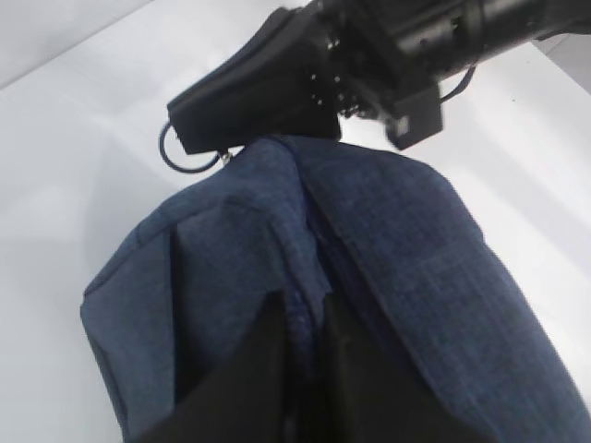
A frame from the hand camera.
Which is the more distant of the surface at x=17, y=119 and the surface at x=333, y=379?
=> the surface at x=17, y=119
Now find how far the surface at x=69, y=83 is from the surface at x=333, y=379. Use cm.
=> 33.2 centimetres
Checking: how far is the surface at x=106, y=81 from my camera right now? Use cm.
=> 34.9 centimetres
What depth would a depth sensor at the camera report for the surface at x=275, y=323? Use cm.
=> 9.9 centimetres
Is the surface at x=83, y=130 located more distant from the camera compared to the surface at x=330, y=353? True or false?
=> true
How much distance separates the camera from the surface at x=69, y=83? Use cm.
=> 33.7 centimetres
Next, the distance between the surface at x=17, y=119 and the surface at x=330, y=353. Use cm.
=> 31.3 centimetres
